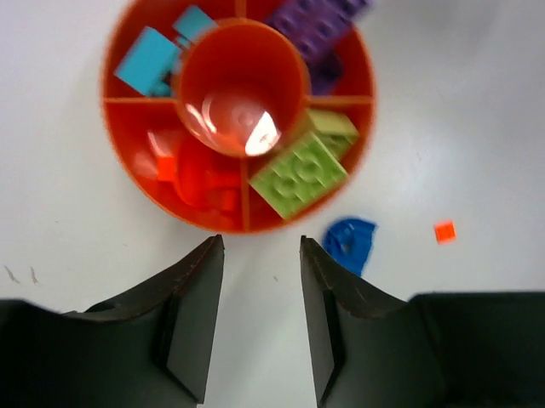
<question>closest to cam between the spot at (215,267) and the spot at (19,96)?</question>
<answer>The spot at (215,267)</answer>
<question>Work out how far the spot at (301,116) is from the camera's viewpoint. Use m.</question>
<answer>0.160 meters</answer>
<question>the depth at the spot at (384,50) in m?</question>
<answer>0.275 meters</answer>
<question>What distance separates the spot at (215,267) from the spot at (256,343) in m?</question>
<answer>0.192 meters</answer>
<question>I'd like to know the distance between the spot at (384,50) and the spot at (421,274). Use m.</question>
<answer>0.197 meters</answer>
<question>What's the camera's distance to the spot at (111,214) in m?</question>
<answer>0.271 meters</answer>
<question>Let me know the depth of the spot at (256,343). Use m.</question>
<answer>0.294 meters</answer>
